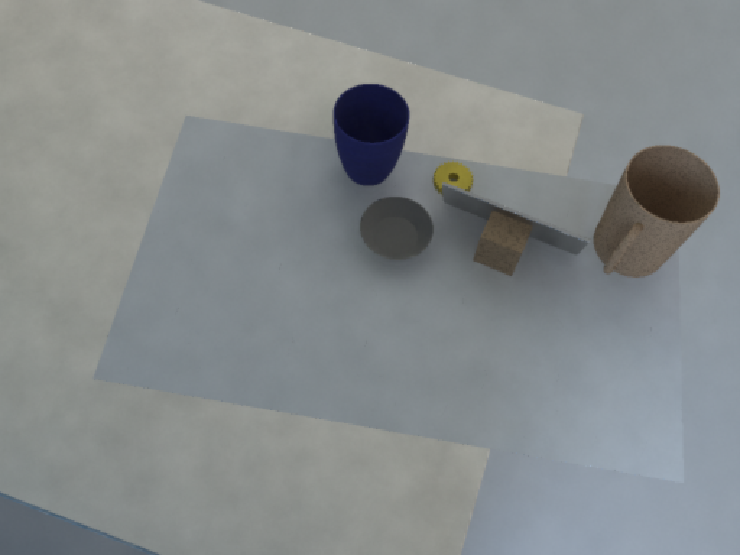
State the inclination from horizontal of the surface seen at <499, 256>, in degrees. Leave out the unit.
90
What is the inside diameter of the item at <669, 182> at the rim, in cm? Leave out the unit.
9.4
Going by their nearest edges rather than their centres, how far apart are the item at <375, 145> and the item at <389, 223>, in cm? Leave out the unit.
2.7
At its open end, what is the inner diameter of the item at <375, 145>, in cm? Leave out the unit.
8.1
